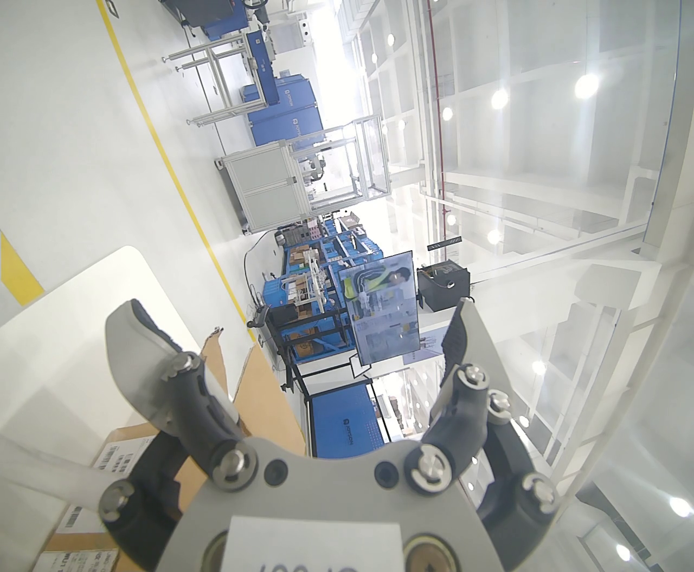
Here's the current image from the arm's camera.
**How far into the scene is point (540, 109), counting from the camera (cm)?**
About 375.3 centimeters.

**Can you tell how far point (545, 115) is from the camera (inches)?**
The camera is 146.5 inches from point (545, 115).

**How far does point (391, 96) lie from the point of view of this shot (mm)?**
7181 millimeters from the camera.

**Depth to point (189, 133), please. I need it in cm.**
I'd say 232.3 centimeters.

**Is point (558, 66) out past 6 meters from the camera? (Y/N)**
N

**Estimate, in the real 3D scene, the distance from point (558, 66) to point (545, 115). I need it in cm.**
I get 66.2 centimeters.

